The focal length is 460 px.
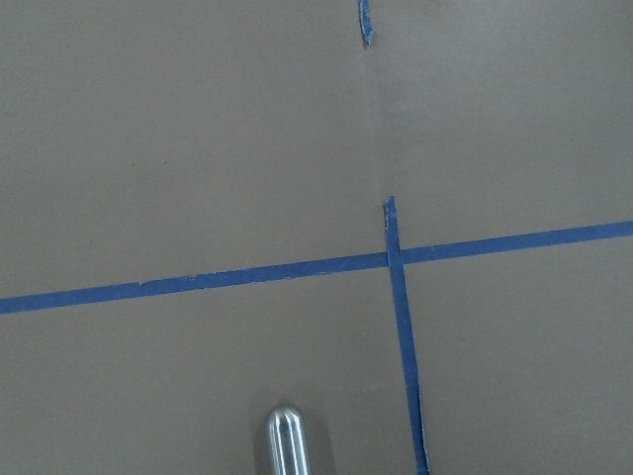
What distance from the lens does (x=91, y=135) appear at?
0.999ft

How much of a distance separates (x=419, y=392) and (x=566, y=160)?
0.187m

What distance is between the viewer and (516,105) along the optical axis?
318mm

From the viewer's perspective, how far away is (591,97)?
0.321 m

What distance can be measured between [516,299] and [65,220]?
30.1 centimetres

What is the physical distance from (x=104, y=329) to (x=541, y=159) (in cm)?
31.2

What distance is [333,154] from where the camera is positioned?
0.310 m

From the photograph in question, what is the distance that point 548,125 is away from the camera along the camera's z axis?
318 mm

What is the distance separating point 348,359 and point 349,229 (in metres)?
0.085

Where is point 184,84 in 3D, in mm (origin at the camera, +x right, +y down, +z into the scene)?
(-89, -105, 310)

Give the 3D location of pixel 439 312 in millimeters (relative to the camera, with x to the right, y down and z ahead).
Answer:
(81, 48, 304)

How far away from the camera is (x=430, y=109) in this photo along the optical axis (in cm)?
31.5

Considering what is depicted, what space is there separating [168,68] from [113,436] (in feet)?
0.794

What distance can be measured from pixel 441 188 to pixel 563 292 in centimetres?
10.7

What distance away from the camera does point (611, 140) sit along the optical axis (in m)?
0.319

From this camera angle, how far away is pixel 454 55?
319mm

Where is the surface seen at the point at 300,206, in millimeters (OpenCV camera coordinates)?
(-11, -23, 306)

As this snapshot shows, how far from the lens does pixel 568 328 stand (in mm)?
306
